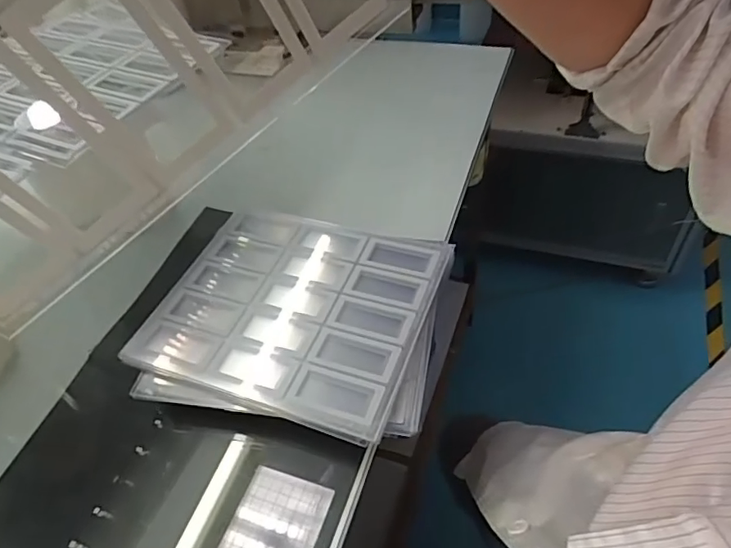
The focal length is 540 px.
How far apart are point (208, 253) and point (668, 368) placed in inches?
54.15

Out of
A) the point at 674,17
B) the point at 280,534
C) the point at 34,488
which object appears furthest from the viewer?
the point at 280,534

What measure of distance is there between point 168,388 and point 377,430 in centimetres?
20.4

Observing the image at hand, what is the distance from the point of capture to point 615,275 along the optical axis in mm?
1571

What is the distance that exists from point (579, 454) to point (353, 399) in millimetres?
259

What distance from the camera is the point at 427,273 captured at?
1.842ft

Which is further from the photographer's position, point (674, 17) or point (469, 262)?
point (469, 262)

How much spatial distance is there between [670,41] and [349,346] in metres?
0.343

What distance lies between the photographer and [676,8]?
279mm

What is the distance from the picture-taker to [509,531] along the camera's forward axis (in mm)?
486

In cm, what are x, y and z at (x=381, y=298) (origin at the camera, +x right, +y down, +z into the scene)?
(1.7, 2.5, 54.7)

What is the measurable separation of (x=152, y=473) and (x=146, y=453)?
3.2 centimetres

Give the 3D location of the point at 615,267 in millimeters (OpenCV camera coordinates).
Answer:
(733, -18, 1569)

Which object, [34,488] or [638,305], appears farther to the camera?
[638,305]

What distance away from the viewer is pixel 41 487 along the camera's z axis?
0.702 meters

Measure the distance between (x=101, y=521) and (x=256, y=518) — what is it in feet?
6.913

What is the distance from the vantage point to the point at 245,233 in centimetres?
63.6

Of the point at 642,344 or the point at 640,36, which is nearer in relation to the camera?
the point at 640,36

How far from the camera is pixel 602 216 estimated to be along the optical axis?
1.510m

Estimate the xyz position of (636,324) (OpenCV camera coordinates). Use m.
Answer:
(0.770, 0.143, 1.524)

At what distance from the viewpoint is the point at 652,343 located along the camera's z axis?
1.507m

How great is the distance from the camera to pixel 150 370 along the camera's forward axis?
51.3cm

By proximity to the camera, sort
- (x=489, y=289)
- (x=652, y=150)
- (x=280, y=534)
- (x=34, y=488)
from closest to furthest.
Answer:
(x=652, y=150), (x=34, y=488), (x=489, y=289), (x=280, y=534)
